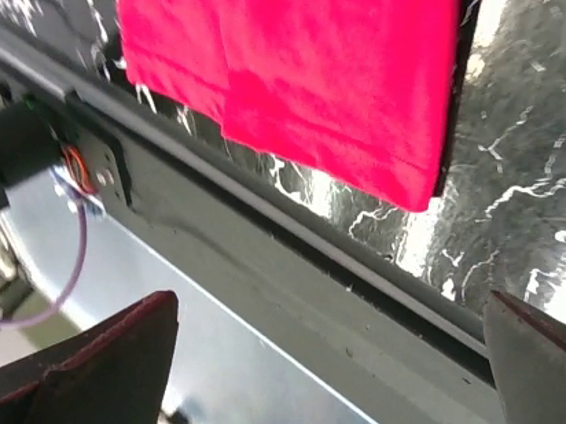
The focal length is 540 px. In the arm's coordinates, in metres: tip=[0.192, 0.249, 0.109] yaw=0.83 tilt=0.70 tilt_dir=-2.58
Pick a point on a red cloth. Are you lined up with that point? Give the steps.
Red cloth: pixel (294, 19)
Going straight down, the gripper lands at: (494, 149)
Error right in the image ≈ -0.095 m
Error up in the image ≈ 0.033 m
Image right, in the arm's axes = (cos(yaw), sin(yaw)) = (cos(0.83), sin(0.83)) = (0.675, 0.738)
Image up, in the arm's axes = (-sin(yaw), cos(yaw)) = (-0.738, 0.675)
Move = error right · image right + error up · image up = -0.095 · (0.675, 0.738) + 0.033 · (-0.738, 0.675) = (-0.088, -0.048) m
Goal = tip + move = (0.192, 0.249) + (-0.088, -0.048) = (0.104, 0.201) m
Length of the move = √((-0.088)² + (-0.048)²) = 0.100 m
Lined up (within 0.02 m)? 0.100 ≥ 0.02, so no
